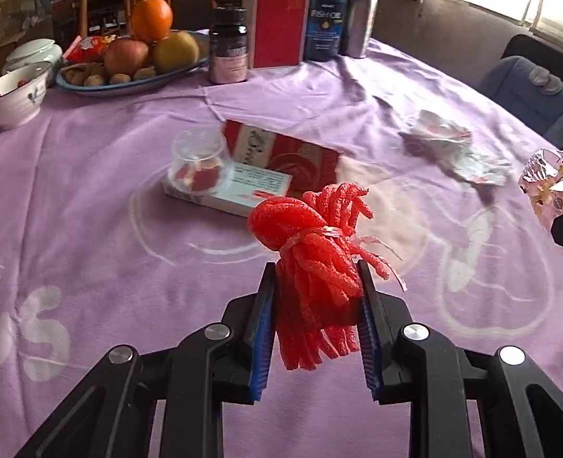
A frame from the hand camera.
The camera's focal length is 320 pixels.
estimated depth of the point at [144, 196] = 26cm.
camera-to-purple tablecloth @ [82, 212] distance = 25cm.
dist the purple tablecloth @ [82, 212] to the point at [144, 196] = 6cm.
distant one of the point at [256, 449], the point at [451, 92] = The point at [451, 92].
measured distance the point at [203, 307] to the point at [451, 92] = 55cm.
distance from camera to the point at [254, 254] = 23cm.
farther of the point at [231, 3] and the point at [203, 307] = The point at [231, 3].
